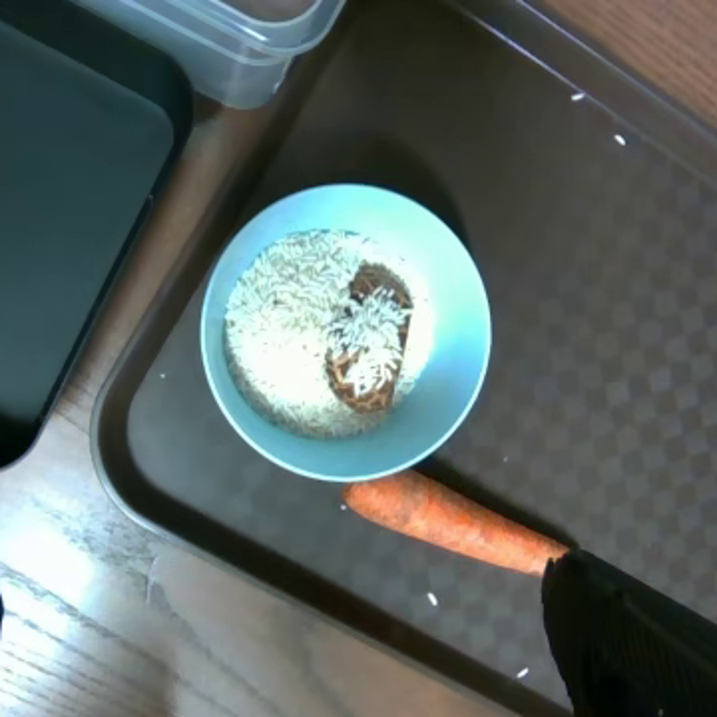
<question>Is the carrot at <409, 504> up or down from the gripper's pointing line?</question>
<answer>down</answer>
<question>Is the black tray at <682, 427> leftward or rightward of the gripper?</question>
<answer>right</answer>
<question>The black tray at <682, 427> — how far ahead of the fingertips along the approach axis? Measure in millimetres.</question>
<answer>214 mm</answer>
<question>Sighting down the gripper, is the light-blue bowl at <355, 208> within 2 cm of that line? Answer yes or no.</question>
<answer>no</answer>
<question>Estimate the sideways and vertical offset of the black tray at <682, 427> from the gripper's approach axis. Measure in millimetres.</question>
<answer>right: 212 mm, down: 106 mm</answer>
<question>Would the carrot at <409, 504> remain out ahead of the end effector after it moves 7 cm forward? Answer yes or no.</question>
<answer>yes</answer>
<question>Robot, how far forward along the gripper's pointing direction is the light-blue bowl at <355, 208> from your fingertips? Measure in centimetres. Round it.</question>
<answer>21 cm</answer>
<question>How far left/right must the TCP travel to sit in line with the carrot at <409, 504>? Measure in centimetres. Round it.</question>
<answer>right: 6 cm</answer>
